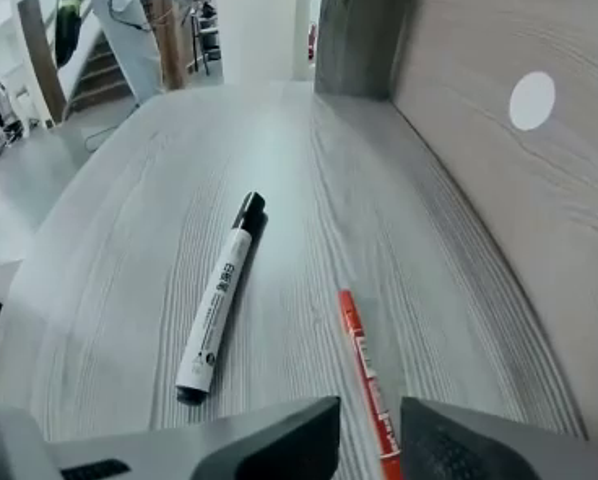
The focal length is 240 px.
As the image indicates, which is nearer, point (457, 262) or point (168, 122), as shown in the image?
point (457, 262)

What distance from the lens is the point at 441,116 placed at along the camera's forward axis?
25.1 cm

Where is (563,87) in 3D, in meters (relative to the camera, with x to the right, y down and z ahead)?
(0.163, -0.116, 0.093)

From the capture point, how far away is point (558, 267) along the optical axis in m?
0.104

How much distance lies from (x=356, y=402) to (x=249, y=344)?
0.219ft

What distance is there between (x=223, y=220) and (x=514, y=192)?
0.236 m

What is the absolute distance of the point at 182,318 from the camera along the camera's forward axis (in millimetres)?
147

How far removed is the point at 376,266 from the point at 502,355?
105 millimetres

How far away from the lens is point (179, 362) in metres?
0.128

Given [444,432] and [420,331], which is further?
[420,331]

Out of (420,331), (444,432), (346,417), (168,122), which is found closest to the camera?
(444,432)

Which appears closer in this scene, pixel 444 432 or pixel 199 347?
pixel 444 432

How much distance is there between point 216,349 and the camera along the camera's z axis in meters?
0.124

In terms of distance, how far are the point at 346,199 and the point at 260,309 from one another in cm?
11.9

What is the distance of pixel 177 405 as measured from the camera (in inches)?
4.41

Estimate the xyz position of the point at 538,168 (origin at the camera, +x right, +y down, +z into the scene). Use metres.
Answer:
(0.167, -0.062, 0.123)

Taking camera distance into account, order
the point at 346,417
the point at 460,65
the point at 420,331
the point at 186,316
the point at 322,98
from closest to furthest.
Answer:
the point at 346,417 < the point at 420,331 < the point at 186,316 < the point at 460,65 < the point at 322,98

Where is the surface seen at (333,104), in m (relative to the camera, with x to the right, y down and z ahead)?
(0.046, -0.215, 0.372)

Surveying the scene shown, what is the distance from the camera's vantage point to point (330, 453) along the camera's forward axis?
7.9 centimetres

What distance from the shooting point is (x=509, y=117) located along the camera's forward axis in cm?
14.8

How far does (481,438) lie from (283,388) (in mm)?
96

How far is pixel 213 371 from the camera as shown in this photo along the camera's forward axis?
0.405ft

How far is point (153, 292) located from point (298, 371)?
0.112 metres
